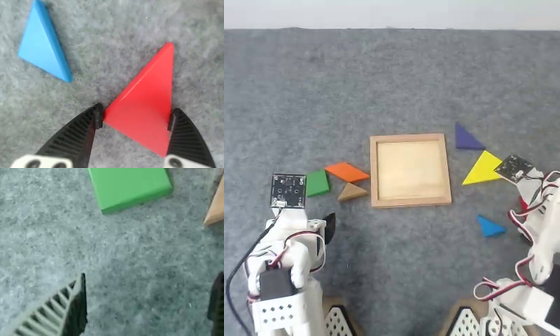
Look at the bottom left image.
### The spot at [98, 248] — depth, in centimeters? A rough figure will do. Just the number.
14

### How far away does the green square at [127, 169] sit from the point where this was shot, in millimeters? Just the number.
142

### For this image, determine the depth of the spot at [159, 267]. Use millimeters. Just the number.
139

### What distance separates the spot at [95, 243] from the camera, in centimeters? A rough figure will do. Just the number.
14

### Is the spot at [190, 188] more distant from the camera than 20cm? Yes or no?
no

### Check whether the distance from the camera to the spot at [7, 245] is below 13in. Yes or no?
yes

